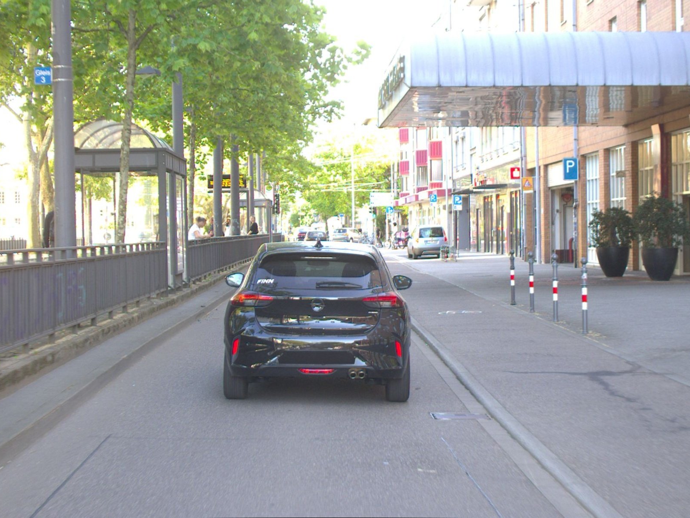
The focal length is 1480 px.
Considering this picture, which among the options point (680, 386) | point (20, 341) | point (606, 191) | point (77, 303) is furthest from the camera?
point (606, 191)

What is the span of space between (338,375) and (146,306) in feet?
34.4

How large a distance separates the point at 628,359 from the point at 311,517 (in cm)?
957

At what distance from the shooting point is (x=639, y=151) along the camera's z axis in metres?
45.4

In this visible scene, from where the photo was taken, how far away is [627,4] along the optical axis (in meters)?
45.6

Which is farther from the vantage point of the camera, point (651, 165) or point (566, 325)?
point (651, 165)

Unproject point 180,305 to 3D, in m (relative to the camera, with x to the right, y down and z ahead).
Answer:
(-2.71, 0.76, 24.27)

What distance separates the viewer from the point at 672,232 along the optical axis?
35690 mm

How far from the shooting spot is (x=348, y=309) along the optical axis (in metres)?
12.4

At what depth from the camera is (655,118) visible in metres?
41.9

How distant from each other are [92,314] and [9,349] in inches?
177

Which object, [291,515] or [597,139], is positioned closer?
[291,515]

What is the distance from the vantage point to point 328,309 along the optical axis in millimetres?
12338

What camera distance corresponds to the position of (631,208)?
130ft

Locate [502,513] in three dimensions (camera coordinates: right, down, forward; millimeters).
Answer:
(872, 1398, 8201)

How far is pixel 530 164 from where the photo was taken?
64.3 metres

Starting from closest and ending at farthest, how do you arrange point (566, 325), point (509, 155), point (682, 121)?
point (566, 325) → point (682, 121) → point (509, 155)

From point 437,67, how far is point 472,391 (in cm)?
1781

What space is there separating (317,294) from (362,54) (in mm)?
12886

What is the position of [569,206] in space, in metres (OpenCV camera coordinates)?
(8.90, -2.07, 58.80)

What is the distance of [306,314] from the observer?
12487 millimetres

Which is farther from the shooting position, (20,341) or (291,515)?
(20,341)

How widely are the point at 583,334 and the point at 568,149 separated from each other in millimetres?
36241
